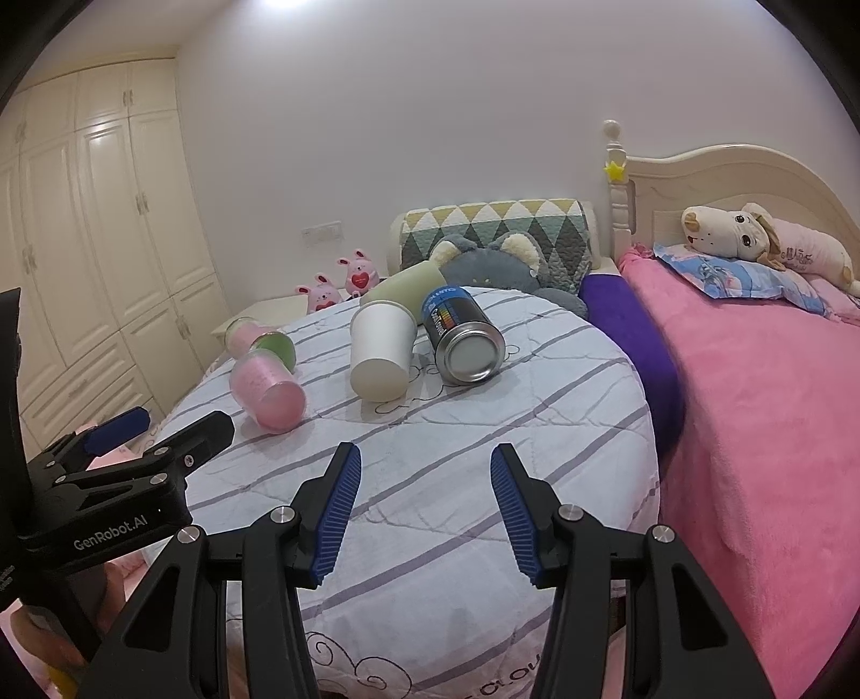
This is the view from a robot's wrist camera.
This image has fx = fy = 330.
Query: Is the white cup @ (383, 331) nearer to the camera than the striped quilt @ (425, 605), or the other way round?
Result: the striped quilt
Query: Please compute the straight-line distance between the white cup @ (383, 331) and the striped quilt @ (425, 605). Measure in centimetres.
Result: 23.3 centimetres
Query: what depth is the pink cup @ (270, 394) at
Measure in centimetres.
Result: 26.9 centimetres
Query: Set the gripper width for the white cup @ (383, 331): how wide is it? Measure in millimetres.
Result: 57 millimetres
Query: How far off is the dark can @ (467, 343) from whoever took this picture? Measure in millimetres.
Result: 281 millimetres
